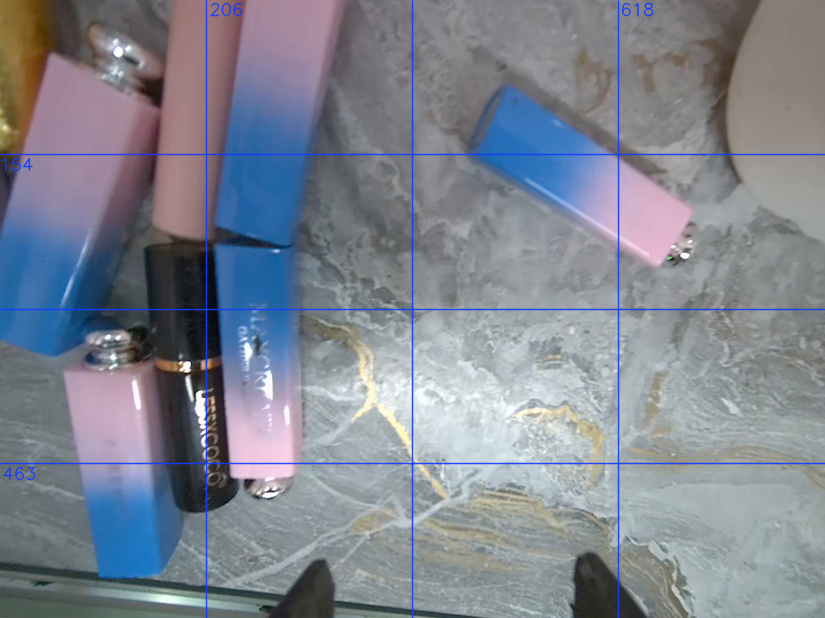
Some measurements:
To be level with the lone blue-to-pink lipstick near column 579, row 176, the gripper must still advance 6.6 cm.
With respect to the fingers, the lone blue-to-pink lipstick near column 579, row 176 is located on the right.
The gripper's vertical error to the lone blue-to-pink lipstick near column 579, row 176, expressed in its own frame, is 7.0 cm up.
